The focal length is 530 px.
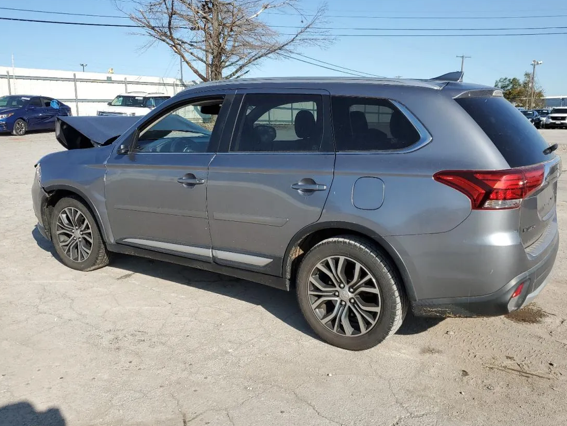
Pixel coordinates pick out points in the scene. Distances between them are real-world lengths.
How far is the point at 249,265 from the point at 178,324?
2.33ft

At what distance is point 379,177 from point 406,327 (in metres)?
1.32

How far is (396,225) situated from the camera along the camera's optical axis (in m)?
3.24

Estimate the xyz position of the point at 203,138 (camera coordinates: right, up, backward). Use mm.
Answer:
(-645, 598, -4294)

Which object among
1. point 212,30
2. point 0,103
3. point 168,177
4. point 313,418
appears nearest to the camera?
point 313,418

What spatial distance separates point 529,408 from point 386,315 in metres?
0.94

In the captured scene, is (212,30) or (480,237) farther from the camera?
(212,30)

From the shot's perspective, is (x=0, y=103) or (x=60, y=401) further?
(x=0, y=103)

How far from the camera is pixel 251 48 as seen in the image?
2941cm

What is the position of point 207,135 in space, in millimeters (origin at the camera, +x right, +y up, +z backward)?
(-612, 619, -4265)

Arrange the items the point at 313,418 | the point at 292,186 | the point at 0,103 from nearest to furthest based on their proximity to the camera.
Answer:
1. the point at 313,418
2. the point at 292,186
3. the point at 0,103

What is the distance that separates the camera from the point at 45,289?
4787 millimetres

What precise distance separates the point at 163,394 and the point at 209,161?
5.68 ft

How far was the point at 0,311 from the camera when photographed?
14.1 feet

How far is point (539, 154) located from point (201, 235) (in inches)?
98.1

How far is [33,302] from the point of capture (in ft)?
14.7

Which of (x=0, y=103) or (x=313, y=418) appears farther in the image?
(x=0, y=103)

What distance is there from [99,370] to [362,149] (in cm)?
218

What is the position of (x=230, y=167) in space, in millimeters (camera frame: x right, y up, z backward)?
(-389, 338, -3939)

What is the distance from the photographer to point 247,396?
3116 millimetres

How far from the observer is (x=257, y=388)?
126 inches

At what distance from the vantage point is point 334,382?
3.26m

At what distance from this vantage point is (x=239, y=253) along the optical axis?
13.2ft
